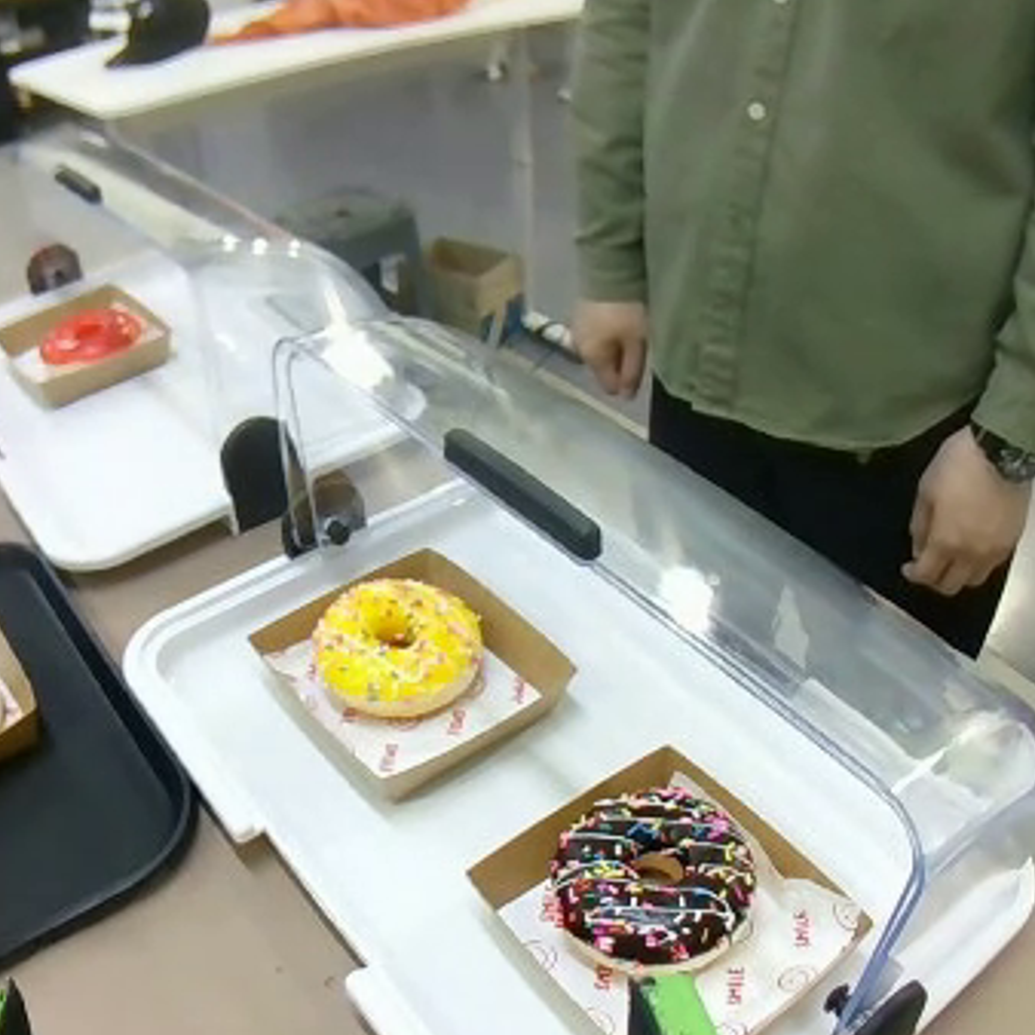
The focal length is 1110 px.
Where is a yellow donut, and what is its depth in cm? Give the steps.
Position in the image: (393, 641)
Opposite edges: (316, 649), (482, 649)
Span in the image = 482 - 316 = 166 px
True span ≈ 9.1 cm
Depth = focal length · true span / span in the image = 1110 · 9.1 / 166 = 60.8 cm
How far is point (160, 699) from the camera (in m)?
0.610
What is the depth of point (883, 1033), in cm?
40.1
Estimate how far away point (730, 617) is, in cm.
41.4
